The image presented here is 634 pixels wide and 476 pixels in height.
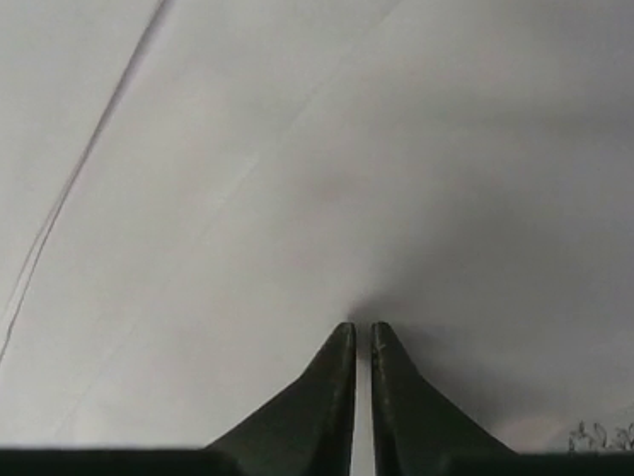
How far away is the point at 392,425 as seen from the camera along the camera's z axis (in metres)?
0.088

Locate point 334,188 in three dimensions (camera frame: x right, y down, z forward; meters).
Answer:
(0.004, -0.010, 0.143)

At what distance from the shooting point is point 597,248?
122mm

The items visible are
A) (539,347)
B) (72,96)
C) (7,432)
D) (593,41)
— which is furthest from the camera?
(7,432)

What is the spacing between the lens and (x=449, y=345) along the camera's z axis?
0.143 metres

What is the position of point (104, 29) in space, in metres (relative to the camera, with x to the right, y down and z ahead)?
(-0.048, -0.047, 0.157)

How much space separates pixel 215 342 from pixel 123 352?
0.034 meters

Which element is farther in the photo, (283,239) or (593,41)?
(283,239)

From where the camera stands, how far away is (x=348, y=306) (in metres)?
0.151

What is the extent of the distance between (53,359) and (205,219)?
3.18 inches

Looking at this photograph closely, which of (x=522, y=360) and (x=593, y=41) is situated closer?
(x=593, y=41)

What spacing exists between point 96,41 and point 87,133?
2.3 cm

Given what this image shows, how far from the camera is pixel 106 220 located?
17.8cm

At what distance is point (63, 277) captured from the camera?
0.193 meters

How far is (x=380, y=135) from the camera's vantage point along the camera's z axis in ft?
0.439

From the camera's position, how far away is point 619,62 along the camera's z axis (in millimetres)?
110

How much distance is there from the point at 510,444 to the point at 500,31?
0.286ft

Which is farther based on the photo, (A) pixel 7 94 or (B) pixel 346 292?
(A) pixel 7 94

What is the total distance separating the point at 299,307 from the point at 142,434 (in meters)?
0.074

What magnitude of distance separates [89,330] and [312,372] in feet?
0.344

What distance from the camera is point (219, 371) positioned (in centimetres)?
17.5

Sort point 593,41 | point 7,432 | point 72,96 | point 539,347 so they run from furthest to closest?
point 7,432 → point 72,96 → point 539,347 → point 593,41

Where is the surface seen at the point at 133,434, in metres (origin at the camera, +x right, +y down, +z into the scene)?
(-0.053, 0.058, 0.199)
